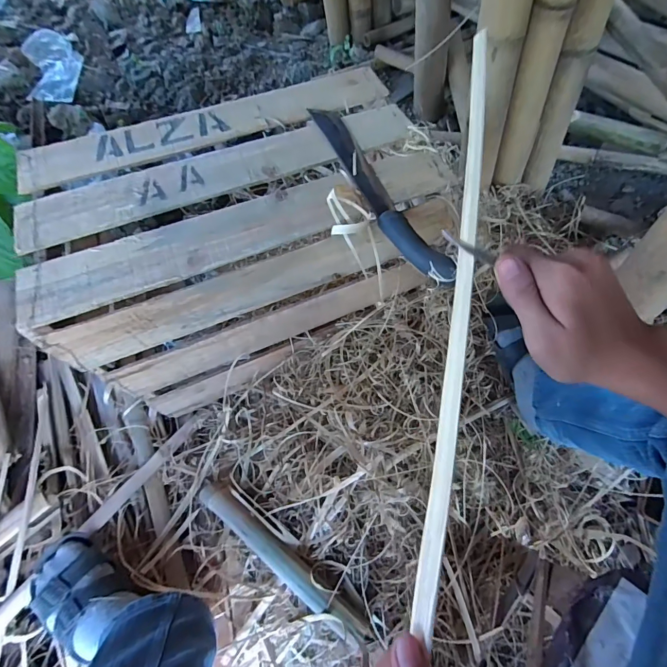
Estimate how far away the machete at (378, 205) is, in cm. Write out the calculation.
Opposite edges: (310, 109), (446, 284)
True size ≈ 32.2 cm
Apparent size = sqrt((446 - 310)^2 + (284 - 109)^2) = 222 px
Focal length ≈ 380 px
Depth = focal length * true size / apparent size = 380 * 32.2 / 222 = 55.1 cm
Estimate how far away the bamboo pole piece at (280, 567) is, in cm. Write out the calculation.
Opposite edges: (204, 485), (363, 640)
True size ≈ 36.9 cm
Apparent size = sqrt((363 - 204)^2 + (640 - 485)^2) = 222 px
Depth = focal length * true size / apparent size = 380 * 36.9 / 222 = 63.2 cm
